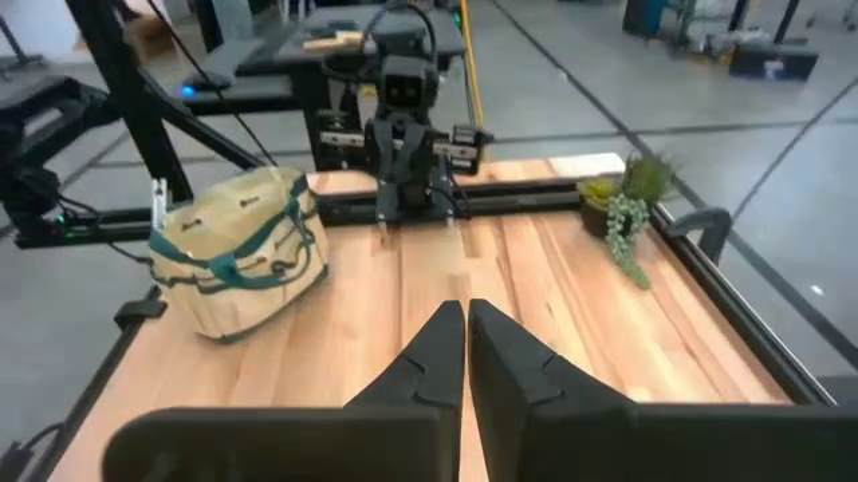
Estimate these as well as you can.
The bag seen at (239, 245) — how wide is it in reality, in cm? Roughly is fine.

20 cm.

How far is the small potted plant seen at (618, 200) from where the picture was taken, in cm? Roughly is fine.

60 cm.

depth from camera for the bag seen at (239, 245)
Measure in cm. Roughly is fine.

45 cm.

